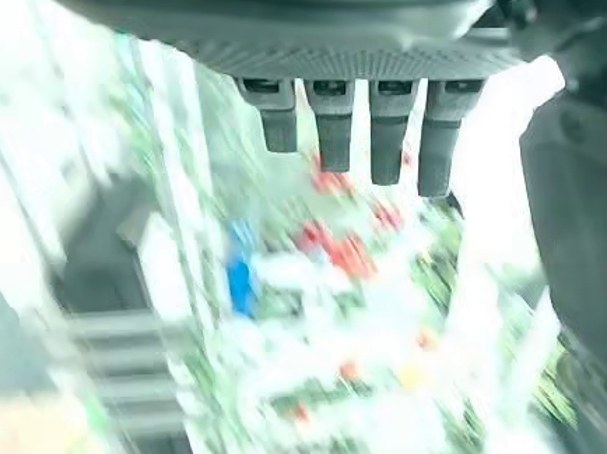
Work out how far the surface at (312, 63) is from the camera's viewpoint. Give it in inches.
About 2.8 in

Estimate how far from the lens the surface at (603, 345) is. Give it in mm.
About 71 mm

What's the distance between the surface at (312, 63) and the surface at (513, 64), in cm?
About 3.3 cm

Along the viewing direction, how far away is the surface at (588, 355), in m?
About 0.075 m

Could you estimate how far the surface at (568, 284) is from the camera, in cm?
About 7.2 cm

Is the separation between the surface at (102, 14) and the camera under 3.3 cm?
No

